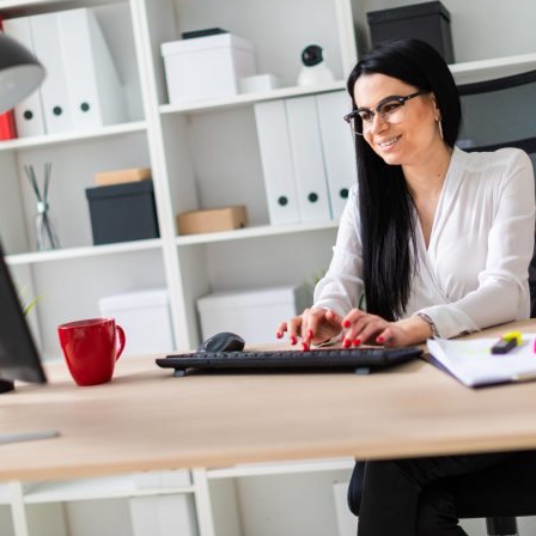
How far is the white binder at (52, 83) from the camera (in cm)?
293.8
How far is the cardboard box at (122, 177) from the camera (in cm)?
293.6
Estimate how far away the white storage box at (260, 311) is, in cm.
291.4
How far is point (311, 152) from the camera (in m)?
2.801
